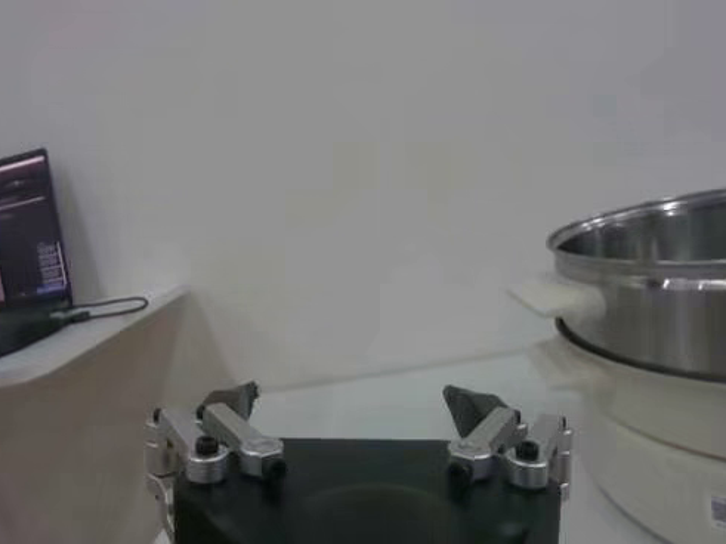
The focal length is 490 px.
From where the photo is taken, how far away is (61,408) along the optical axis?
848 millimetres

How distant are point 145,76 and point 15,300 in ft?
1.41

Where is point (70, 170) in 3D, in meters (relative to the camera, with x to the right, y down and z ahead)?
(-0.488, -0.168, 0.778)

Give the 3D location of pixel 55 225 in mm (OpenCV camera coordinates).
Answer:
(-502, -76, 760)

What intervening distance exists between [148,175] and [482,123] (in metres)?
0.52

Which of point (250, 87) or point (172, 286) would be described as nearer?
point (250, 87)

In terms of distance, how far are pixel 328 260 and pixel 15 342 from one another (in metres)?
0.42

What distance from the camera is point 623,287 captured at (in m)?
0.33

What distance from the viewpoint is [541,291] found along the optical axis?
38.3cm

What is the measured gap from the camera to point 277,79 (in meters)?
0.72

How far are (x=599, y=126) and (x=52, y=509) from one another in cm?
114.8

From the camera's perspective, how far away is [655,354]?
321 millimetres

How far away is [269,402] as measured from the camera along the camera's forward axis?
0.76 metres

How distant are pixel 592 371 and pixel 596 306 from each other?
5.3 centimetres

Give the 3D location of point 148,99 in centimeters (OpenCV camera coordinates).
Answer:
(-33.9, -27.2, 74.7)

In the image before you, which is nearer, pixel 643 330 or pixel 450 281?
pixel 643 330

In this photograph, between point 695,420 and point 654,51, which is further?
point 654,51

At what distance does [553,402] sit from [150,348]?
0.63 meters

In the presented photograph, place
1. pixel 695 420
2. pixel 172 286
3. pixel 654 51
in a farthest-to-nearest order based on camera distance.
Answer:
pixel 172 286, pixel 654 51, pixel 695 420

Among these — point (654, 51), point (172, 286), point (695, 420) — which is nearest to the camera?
point (695, 420)

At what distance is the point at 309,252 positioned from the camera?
0.76 m

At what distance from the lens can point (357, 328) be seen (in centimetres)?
76.9

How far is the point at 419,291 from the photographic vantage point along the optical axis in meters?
0.75
